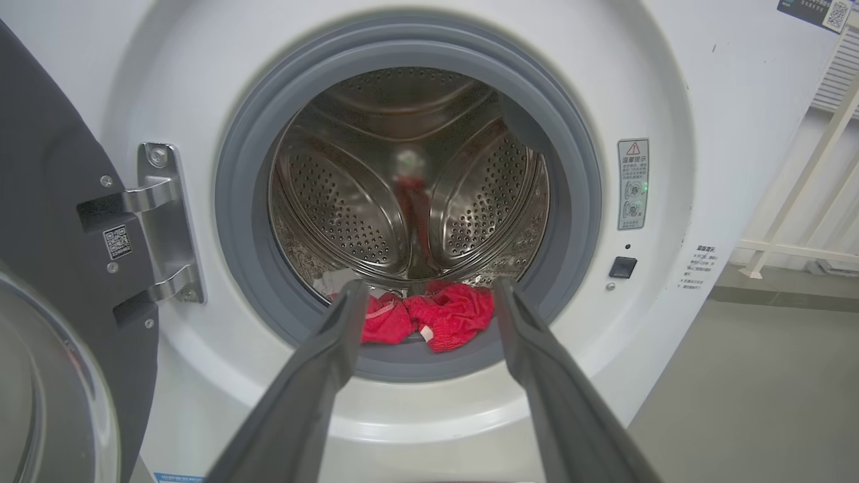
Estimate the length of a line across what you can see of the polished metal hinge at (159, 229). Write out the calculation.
Real size ≈ 11.9 cm
Edges: (143, 143), (172, 296)
Size in pixels = √((172 − 143)² + (296 − 143)²) = 156 px
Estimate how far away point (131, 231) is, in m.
0.211
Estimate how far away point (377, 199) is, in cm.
62.0
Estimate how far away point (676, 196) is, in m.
0.268
